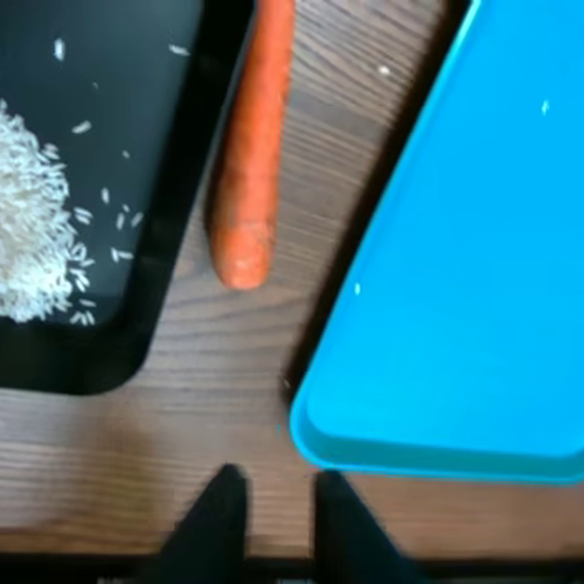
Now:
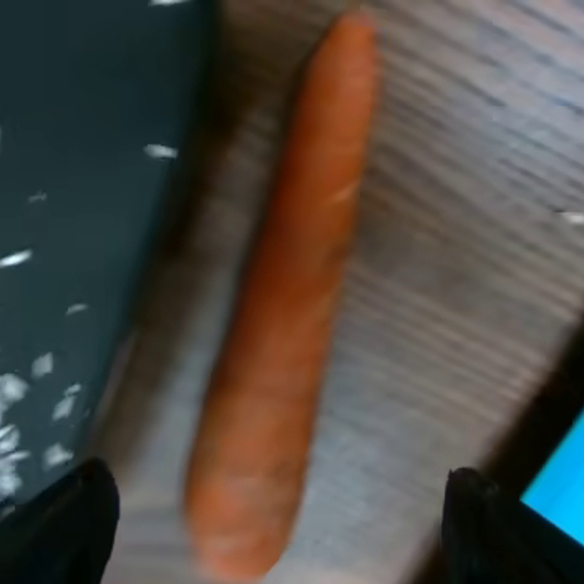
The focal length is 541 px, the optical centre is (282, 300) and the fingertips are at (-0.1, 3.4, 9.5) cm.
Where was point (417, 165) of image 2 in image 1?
[311, 49]
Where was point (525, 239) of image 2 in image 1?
[363, 84]
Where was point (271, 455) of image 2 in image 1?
[264, 210]
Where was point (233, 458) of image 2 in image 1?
[246, 213]
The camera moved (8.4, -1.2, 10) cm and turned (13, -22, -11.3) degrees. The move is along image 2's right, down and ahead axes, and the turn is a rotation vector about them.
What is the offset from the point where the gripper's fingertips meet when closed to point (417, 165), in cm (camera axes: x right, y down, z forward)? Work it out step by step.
Match in image 1: (311, 49)
Lens distortion: small
Without the rotation = (311, 49) rotated by (-13, 22, 11.3) degrees = (564, 199)
Disparity in x = 564 - 417 = 147 px
Pixels from centre = 564 - 282 = 282 px
Depth = (focal length * move right - pixels from centre * move ahead) / disparity = (541 * 8.4 - 282 * 10) / 147 = (4544.4 - 2820) / 147 = 1724.4 / 147 = 11.7 cm
Right of the camera = (x - centre x) * depth / focal length = (417 - 282) * 11.7 / 541 = 2.9 cm
Down from the camera = (y - centre y) * depth / focal length = (165 - 300) * 11.7 / 541 = -2.9 cm
From the fingertips = (right, down, depth) - fingertips = (2.9, -2.9, 11.7) - (-0.1, 3.4, 9.5) = (3.0, -6.3, 2.2) cm
Is that point where the fingertips would close? no
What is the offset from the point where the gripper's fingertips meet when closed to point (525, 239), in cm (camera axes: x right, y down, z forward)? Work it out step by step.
Match in image 1: (363, 84)
Lens distortion: small
Without the rotation = (363, 84) rotated by (-13, 22, 11.3) degrees = (622, 238)
Disparity in x = 622 - 525 = 97 px
Pixels from centre = 622 - 282 = 340 px
Depth = (focal length * move right - pixels from centre * move ahead) / disparity = (541 * 8.4 - 340 * 10) / 97 = (4544.4 - 3400) / 97 = 1144.4 / 97 = 11.8 cm
Right of the camera = (x - centre x) * depth / focal length = (525 - 282) * 11.8 / 541 = 5.3 cm
Down from the camera = (y - centre y) * depth / focal length = (239 - 300) * 11.8 / 541 = -1.3 cm
From the fingertips = (right, down, depth) - fingertips = (5.3, -1.3, 11.8) - (-0.1, 3.4, 9.5) = (5.4, -4.7, 2.3) cm
Is that point where the fingertips would close? no
